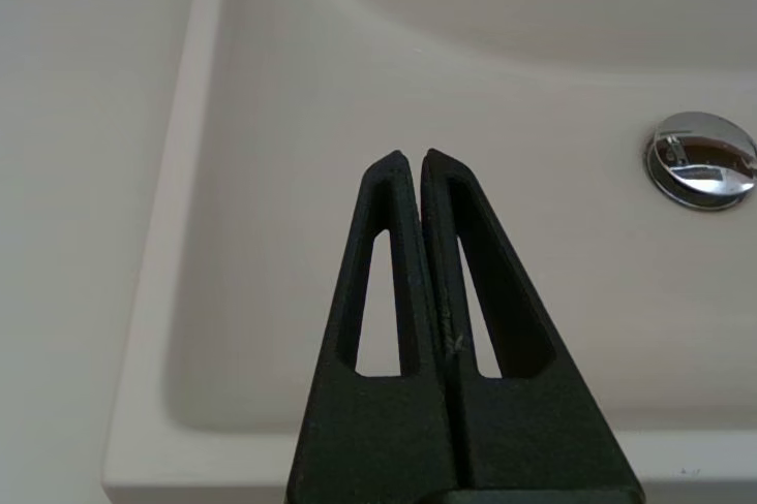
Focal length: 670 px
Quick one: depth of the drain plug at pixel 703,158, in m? The camera is 0.424 metres from the drain plug at pixel 703,158.
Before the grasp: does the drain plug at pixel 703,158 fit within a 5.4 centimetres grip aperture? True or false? False.
